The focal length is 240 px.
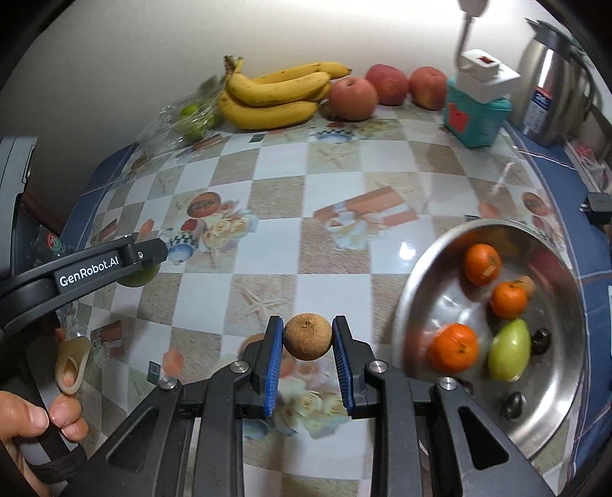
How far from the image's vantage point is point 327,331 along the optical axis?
0.113 m

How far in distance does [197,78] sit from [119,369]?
54.2 cm

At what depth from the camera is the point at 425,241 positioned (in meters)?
0.203

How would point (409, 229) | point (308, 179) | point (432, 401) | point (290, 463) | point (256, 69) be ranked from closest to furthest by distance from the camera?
1. point (432, 401)
2. point (290, 463)
3. point (409, 229)
4. point (308, 179)
5. point (256, 69)

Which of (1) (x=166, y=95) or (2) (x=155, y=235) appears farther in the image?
(1) (x=166, y=95)

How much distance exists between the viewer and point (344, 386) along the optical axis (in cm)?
7.6

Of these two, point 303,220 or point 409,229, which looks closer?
point 409,229

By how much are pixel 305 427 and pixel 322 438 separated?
0.056ft

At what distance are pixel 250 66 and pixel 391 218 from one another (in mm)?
397

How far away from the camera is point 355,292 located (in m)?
0.198

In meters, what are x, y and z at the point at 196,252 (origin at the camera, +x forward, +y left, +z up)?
(0.249, 0.124, 0.012)

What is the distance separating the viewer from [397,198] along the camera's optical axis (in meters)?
0.227

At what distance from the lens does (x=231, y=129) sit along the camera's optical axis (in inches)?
13.79

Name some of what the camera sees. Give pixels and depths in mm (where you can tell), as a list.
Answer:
- steel bowl (406, 306): 154 mm
- small brown round fruit (307, 337): 108 mm
- green mango (510, 352)
- tablecloth (337, 184): 249 mm

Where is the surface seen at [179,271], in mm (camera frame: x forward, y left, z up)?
(243, 144, -10)

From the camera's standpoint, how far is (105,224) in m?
0.323

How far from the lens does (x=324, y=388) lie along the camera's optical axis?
6.69 inches

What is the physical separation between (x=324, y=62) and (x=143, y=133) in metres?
0.376
